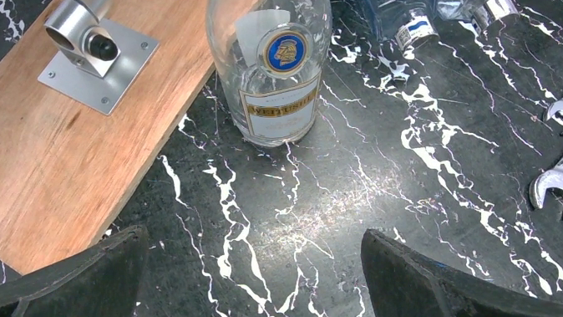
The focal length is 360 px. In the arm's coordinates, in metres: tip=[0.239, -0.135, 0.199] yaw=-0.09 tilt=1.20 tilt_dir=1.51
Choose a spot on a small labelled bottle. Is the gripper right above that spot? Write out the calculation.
Small labelled bottle: pixel (269, 23)
Going straight down, the gripper lands at: (269, 276)
Error right in the image ≈ 0.006 m
Error up in the image ≈ 0.134 m
Image right, in the arm's axes = (cos(yaw), sin(yaw)) = (cos(-0.09), sin(-0.09)) = (0.996, -0.090)
Image up, in the arm's axes = (-sin(yaw), cos(yaw)) = (0.090, 0.996)
Move = error right · image right + error up · image up = 0.006 · (0.996, -0.090) + 0.134 · (0.090, 0.996) = (0.018, 0.133) m
Goal = tip + move = (0.239, -0.135) + (0.018, 0.133) = (0.257, -0.002) m
Length of the move = √(0.018² + 0.133²) = 0.134 m
Lined up (within 0.02 m)? 0.134 ≥ 0.02, so no
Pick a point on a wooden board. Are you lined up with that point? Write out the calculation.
Wooden board: pixel (30, 169)
Going straight down, the gripper lands at: (269, 276)
Error right in the image ≈ -0.239 m
Error up in the image ≈ 0.104 m
Image right, in the arm's axes = (cos(yaw), sin(yaw)) = (cos(-0.09), sin(-0.09)) = (0.996, -0.090)
Image up, in the arm's axes = (-sin(yaw), cos(yaw)) = (0.090, 0.996)
Move = error right · image right + error up · image up = -0.239 · (0.996, -0.090) + 0.104 · (0.090, 0.996) = (-0.229, 0.125) m
Goal = tip + move = (0.239, -0.135) + (-0.229, 0.125) = (0.010, -0.010) m
Length of the move = √((-0.229)² + 0.125²) = 0.261 m
Lined up (within 0.02 m)? 0.261 ≥ 0.02, so no
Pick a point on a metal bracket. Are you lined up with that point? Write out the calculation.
Metal bracket: pixel (94, 67)
Going straight down, the gripper lands at: (269, 276)
Error right in the image ≈ -0.174 m
Error up in the image ≈ 0.202 m
Image right, in the arm's axes = (cos(yaw), sin(yaw)) = (cos(-0.09), sin(-0.09)) = (0.996, -0.090)
Image up, in the arm's axes = (-sin(yaw), cos(yaw)) = (0.090, 0.996)
Move = error right · image right + error up · image up = -0.174 · (0.996, -0.090) + 0.202 · (0.090, 0.996) = (-0.155, 0.217) m
Goal = tip + move = (0.239, -0.135) + (-0.155, 0.217) = (0.084, 0.082) m
Length of the move = √((-0.155)² + 0.217²) = 0.267 m
Lined up (within 0.02 m)? 0.267 ≥ 0.02, so no
